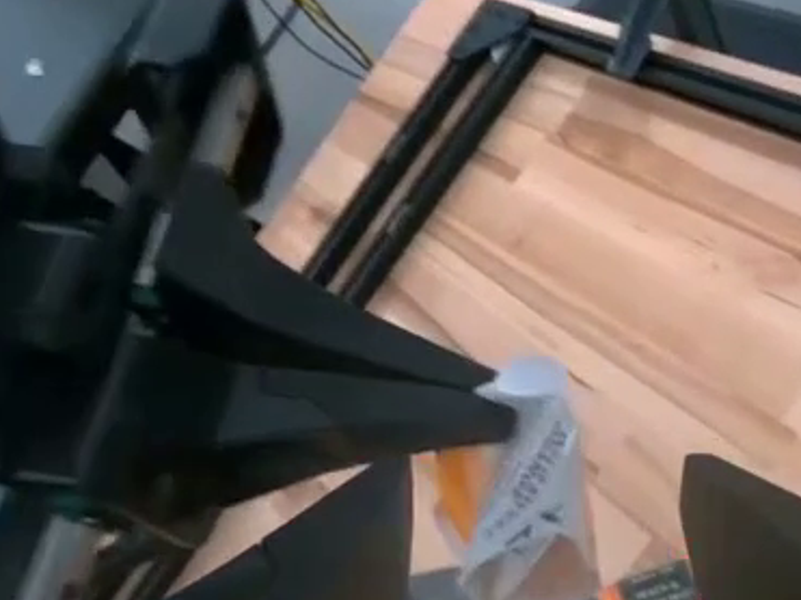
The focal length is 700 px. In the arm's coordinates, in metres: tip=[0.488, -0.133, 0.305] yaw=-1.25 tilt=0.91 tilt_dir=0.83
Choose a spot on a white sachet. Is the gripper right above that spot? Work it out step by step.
White sachet: pixel (512, 396)
Spot straight below the gripper: (589, 498)
Offset right in the image ≈ -0.018 m
Offset up in the image ≈ 0.024 m
Image right, in the arm's axes = (cos(yaw), sin(yaw)) = (cos(-1.25), sin(-1.25)) = (0.315, -0.949)
Image up, in the arm's axes = (-sin(yaw), cos(yaw)) = (0.949, 0.315)
Move = offset right × image right + offset up × image up = -0.018 × (0.315, -0.949) + 0.024 × (0.949, 0.315) = (0.017, 0.025) m
Target = tip + move = (0.488, -0.133) + (0.017, 0.025) = (0.505, -0.108) m
Distance to move = √(0.017² + 0.025²) = 0.030 m
Lined up (within 0.02 m)? 0.030 ≥ 0.02, so no
